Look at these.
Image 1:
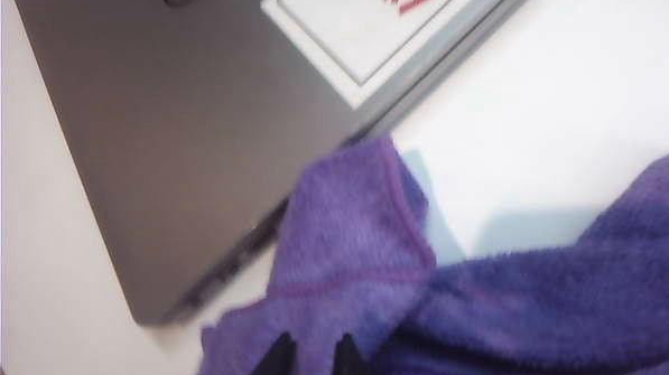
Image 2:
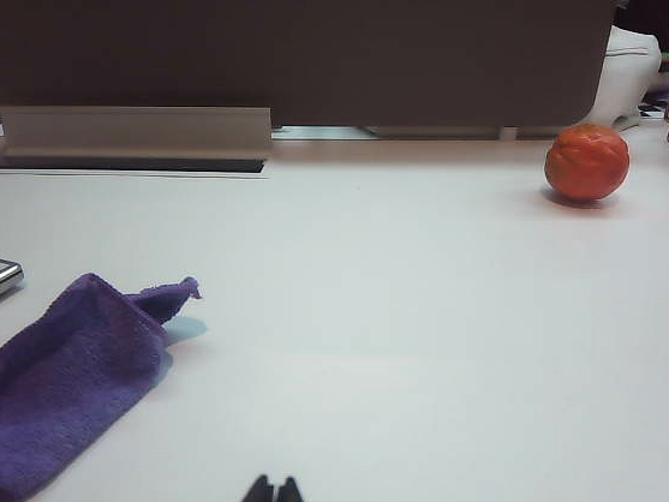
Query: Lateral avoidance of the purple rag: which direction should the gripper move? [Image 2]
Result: Right.
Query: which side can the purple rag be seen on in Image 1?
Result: Right.
